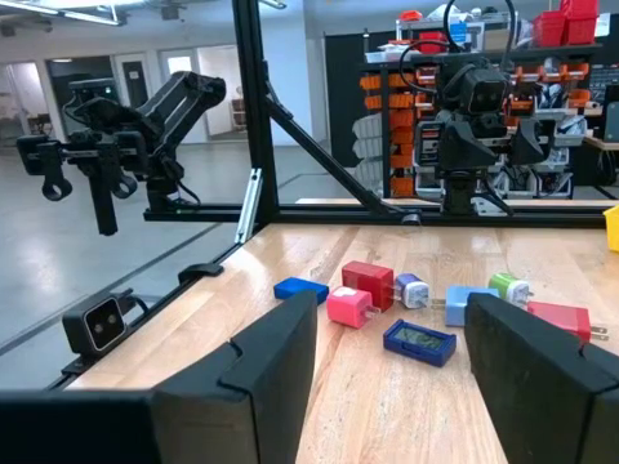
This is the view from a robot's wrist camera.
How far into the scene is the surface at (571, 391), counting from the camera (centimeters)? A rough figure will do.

approximately 6 centimeters

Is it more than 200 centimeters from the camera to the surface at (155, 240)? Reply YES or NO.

YES

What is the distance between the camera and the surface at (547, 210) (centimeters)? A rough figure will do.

approximately 71 centimeters

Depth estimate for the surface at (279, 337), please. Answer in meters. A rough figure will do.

approximately 0.08 meters

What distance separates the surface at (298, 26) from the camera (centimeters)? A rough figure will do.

approximately 481 centimeters

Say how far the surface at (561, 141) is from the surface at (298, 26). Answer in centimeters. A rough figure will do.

approximately 372 centimeters

